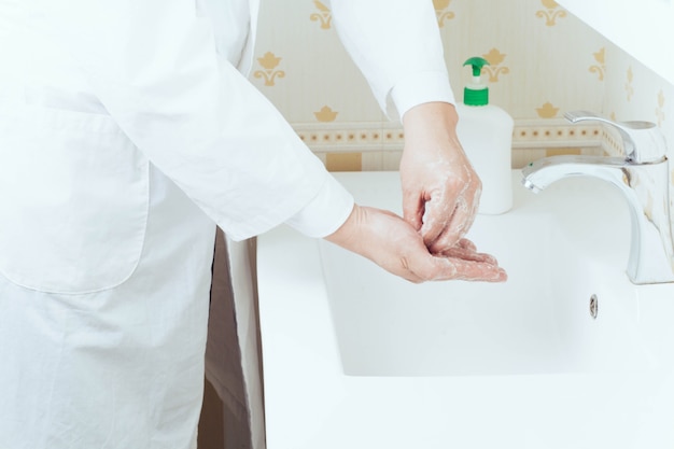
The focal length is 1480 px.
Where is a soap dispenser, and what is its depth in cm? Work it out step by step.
Position in the image: (487, 141)
Endpoints: (471, 58), (500, 212)
Span in pixels = sqrt((500 - 471)^2 + (212 - 58)^2) = 157 px
Actual span: about 18.7 cm
Distance from the camera = focal length * actual span / span in pixels = 1480 * 18.7 / 157 = 176.3 cm
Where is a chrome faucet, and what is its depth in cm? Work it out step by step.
Position in the image: (634, 188)
Endpoints: (572, 113), (673, 281)
Span in pixels = sqrt((673 - 572)^2 + (281 - 113)^2) = 196 px
Actual span: about 19.8 cm
Distance from the camera = focal length * actual span / span in pixels = 1480 * 19.8 / 196 = 149.5 cm
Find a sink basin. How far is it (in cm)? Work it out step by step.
Position in the image: (497, 310)
Endpoints: (333, 320), (623, 278)
Span in pixels = sqrt((623 - 333)^2 + (320 - 278)^2) = 293 px
Actual span: about 34.1 cm
Distance from the camera = focal length * actual span / span in pixels = 1480 * 34.1 / 293 = 172.2 cm
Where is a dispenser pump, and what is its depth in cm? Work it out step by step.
Position in the image: (477, 85)
Endpoints: (475, 104), (477, 56)
Span in pixels = sqrt((477 - 475)^2 + (104 - 56)^2) = 48 px
Actual span: about 5.8 cm
Distance from the camera = focal length * actual span / span in pixels = 1480 * 5.8 / 48 = 178.8 cm
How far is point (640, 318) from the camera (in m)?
1.491
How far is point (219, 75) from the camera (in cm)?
141.9
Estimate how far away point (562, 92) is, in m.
1.922
